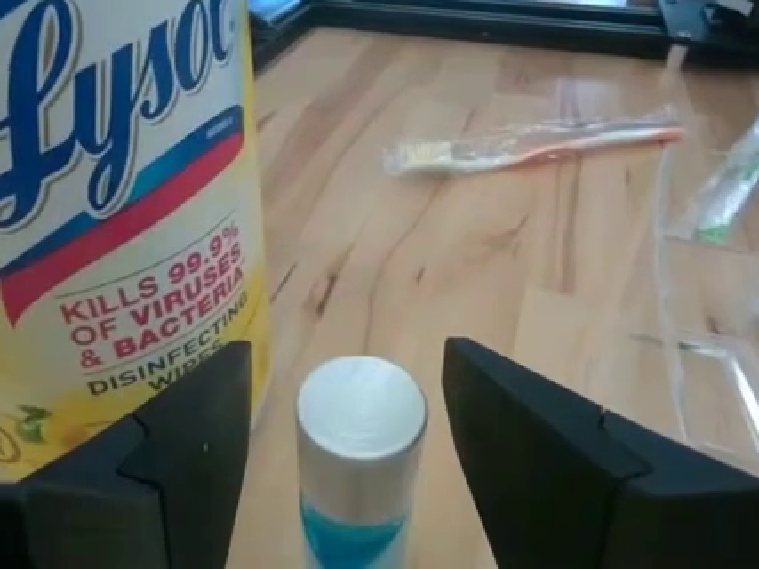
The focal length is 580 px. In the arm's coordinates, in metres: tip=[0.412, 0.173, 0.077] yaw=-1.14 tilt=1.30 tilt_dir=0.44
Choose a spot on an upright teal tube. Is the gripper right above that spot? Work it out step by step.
Upright teal tube: at (356, 464)
Going straight down, the gripper lands at: (355, 354)
Error right in the picture: about -0.002 m
Error up in the picture: about -0.023 m
Picture right, in the arm's axes = (cos(yaw), sin(yaw)) = (cos(-1.14), sin(-1.14)) = (0.418, -0.909)
Picture up, in the arm's axes = (-sin(yaw), cos(yaw)) = (0.909, 0.418)
Move = error right * picture right + error up * picture up = -0.002 * (0.418, -0.909) + (-0.023) * (0.909, 0.418) = (-0.022, -0.008) m
New position = tip + move = (0.412, 0.173) + (-0.022, -0.008) = (0.390, 0.165) m
Distance to move = sqrt((-0.022)^2 + (-0.008)^2) = 0.023 m
Lined up (within 0.02 m)? 0.023 >= 0.02, so no
